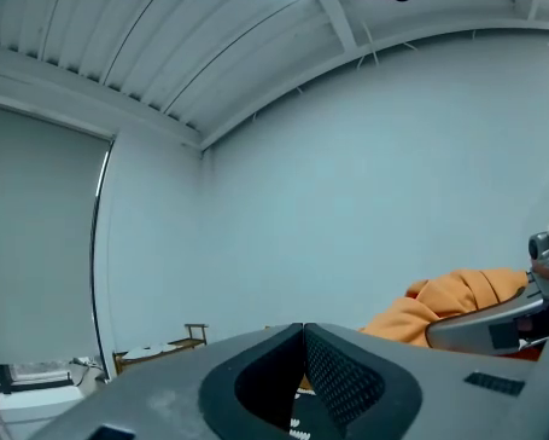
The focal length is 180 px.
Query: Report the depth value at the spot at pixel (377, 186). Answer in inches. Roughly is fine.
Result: 44 inches
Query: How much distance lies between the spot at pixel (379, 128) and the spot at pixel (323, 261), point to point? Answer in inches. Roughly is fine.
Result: 42 inches
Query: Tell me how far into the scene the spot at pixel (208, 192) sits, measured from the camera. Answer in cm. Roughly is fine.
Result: 214 centimeters
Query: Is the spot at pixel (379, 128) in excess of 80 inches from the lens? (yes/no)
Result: no
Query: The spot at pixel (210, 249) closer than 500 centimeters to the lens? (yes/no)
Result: yes
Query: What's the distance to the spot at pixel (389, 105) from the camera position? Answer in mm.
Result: 1134 millimeters
